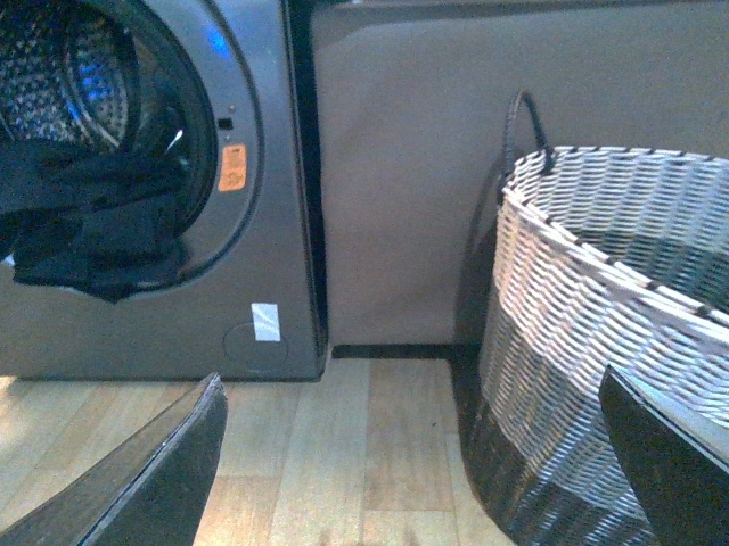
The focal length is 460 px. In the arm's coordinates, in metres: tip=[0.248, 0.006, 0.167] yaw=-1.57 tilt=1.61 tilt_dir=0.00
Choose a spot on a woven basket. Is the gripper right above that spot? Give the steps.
Woven basket: at (592, 307)
Going straight down, the gripper lands: below the picture
Error right in the picture ~ 0.169 m
Error up in the picture ~ 0.227 m
Picture right, in the arm's axes = (cos(yaw), sin(yaw)) = (cos(-1.57), sin(-1.57)) = (0.001, -1.000)
Picture up, in the arm's axes = (-sin(yaw), cos(yaw)) = (1.000, 0.001)
Move = error right * picture right + error up * picture up = 0.169 * (0.001, -1.000) + 0.227 * (1.000, 0.001) = (0.227, -0.169) m
Target = tip + move = (0.248, 0.006) + (0.227, -0.169) = (0.475, -0.163) m
Length of the move = sqrt(0.227**2 + (-0.169)**2) = 0.283 m
Lined up (within 0.02 m)? 0.283 >= 0.02, so no
